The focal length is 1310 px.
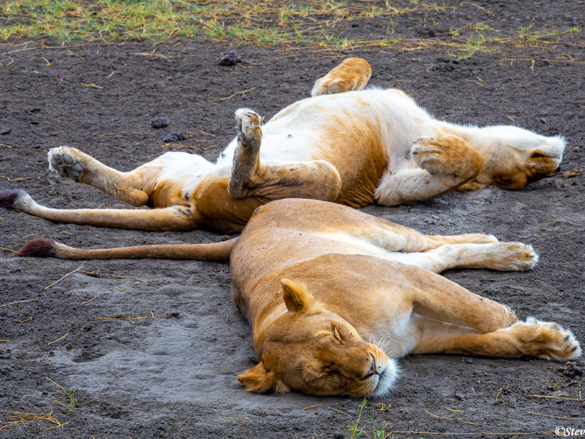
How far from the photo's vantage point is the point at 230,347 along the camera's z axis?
23.6 feet

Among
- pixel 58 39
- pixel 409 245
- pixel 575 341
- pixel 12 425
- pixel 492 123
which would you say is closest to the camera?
pixel 12 425

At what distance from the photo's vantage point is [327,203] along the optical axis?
9.19 meters

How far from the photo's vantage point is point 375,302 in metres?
6.54

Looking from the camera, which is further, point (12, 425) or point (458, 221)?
point (458, 221)

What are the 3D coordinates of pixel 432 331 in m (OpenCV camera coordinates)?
(0.75, 0.60, 7.02)

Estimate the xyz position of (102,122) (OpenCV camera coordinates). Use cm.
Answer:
(-206, -105, 1418)

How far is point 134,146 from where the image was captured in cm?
1331

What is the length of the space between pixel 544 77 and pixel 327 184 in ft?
20.5

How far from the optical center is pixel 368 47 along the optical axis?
58.2ft

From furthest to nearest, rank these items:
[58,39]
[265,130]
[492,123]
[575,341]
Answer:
1. [58,39]
2. [492,123]
3. [265,130]
4. [575,341]

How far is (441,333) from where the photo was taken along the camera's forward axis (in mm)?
6976

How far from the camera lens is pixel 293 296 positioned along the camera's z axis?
588cm

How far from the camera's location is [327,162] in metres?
10.5

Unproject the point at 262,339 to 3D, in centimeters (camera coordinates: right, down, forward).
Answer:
(-14, 59, 640)

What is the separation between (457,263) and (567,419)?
136 inches

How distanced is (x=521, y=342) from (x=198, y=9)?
14.6 meters

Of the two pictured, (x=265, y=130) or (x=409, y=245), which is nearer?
(x=409, y=245)

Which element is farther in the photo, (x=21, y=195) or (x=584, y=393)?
(x=21, y=195)

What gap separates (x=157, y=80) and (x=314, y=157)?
19.0ft

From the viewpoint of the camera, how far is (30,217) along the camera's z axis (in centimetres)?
1039

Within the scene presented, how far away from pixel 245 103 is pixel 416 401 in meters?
9.19

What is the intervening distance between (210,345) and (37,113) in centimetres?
762
